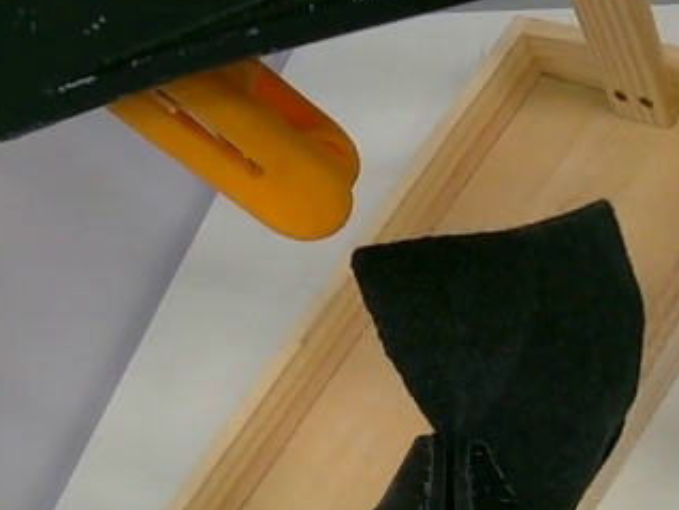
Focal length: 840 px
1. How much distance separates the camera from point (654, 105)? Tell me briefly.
From the viewpoint of this photo, point (654, 105) is 54.7 cm away.
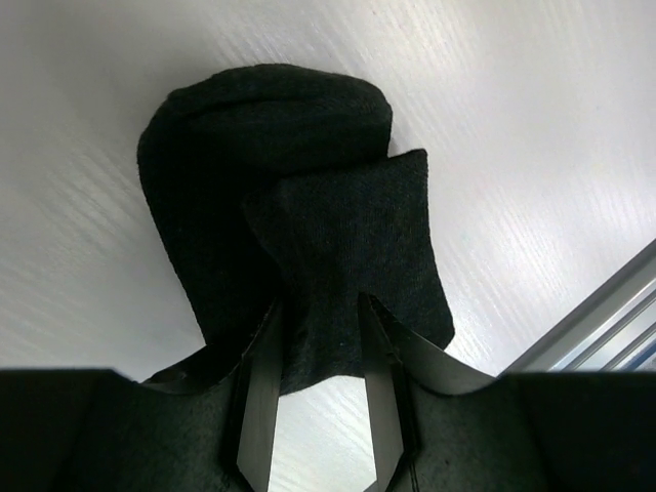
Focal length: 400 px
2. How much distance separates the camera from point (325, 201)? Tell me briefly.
From the viewpoint of this photo, point (325, 201) is 14.0 cm away.
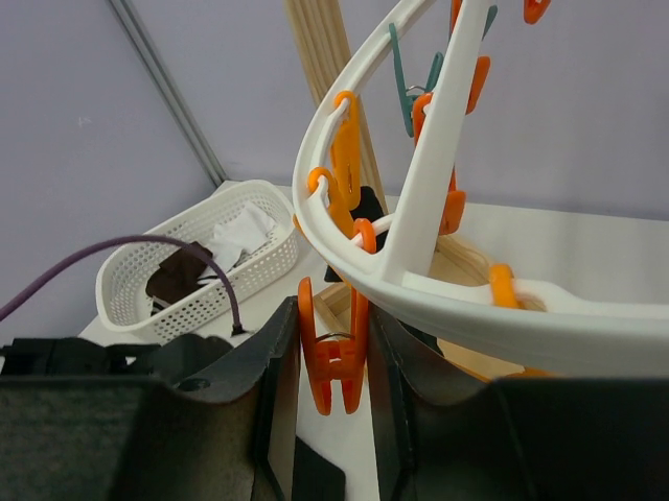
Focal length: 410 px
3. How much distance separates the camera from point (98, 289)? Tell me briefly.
From the viewpoint of this photo, point (98, 289) is 69.0 cm away.
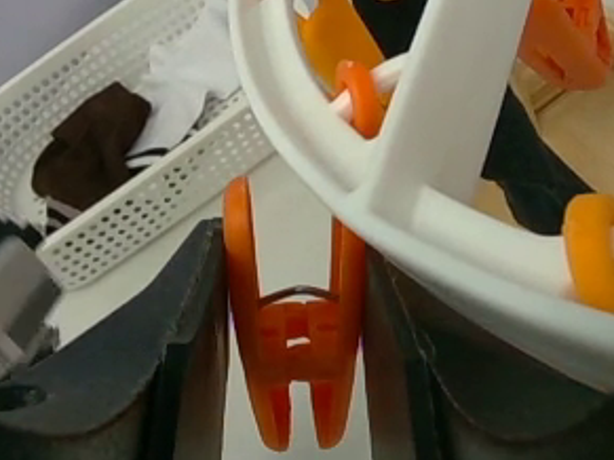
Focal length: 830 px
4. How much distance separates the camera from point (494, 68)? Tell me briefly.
From the viewpoint of this photo, point (494, 68) is 11.7 cm away.
